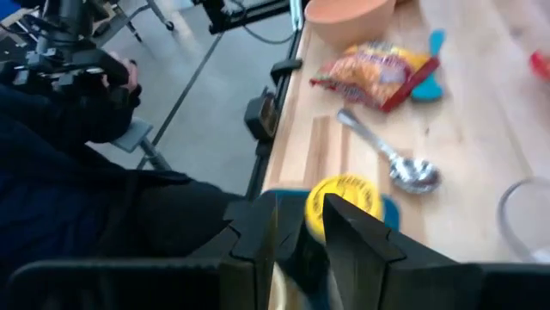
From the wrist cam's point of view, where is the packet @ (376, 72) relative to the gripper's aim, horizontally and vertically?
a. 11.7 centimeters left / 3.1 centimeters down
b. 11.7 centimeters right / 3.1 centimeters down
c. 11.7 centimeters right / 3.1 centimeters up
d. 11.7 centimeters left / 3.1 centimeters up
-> c
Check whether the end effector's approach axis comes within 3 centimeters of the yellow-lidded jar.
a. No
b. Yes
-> a
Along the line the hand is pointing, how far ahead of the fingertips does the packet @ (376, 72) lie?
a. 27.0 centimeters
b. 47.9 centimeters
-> a
